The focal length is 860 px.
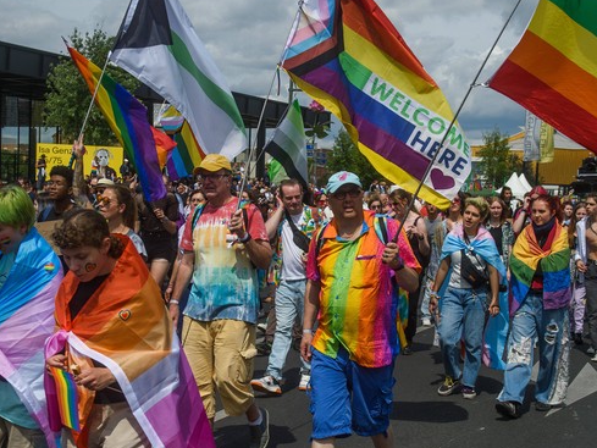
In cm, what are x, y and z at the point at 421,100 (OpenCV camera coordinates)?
(85, -84, 595)

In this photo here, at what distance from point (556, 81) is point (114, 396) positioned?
132 inches

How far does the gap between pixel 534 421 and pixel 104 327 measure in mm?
4551

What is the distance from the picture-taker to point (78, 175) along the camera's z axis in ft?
22.9

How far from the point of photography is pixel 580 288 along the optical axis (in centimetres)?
1048

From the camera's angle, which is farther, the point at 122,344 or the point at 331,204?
the point at 331,204

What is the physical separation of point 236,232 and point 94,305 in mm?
2054

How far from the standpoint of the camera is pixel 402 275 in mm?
4620

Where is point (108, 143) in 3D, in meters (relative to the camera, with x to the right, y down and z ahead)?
(-6.10, -2.58, 27.57)

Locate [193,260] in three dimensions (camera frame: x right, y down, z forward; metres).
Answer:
(-0.69, 0.24, 5.66)

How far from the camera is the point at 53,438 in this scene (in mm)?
3775

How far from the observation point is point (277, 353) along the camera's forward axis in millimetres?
7826

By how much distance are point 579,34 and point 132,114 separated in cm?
400

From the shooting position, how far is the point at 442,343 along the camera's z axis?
7.81 meters

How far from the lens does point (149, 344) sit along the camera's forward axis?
3385mm

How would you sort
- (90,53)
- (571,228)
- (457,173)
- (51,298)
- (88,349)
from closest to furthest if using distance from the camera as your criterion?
(88,349) < (51,298) < (457,173) < (571,228) < (90,53)

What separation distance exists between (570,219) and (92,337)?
899cm

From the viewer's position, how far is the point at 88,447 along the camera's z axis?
3385 millimetres

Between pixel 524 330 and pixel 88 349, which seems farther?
pixel 524 330

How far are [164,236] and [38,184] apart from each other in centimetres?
1693

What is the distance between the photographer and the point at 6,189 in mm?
3998

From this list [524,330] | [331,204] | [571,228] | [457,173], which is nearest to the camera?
[331,204]
